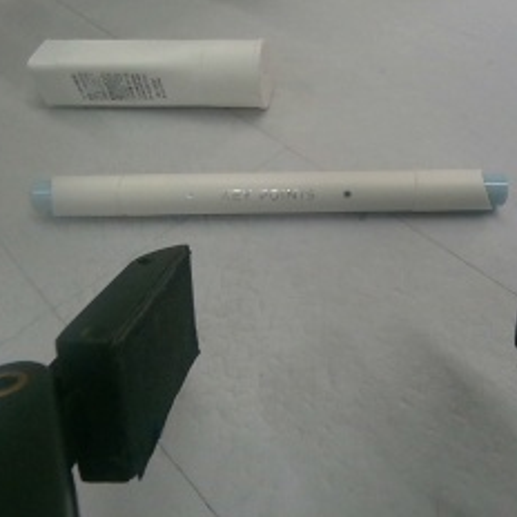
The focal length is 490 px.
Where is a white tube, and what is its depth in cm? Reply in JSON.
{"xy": [152, 74], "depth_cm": 17.5}
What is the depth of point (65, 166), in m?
0.172
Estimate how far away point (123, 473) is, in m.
0.068
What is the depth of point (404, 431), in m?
0.115
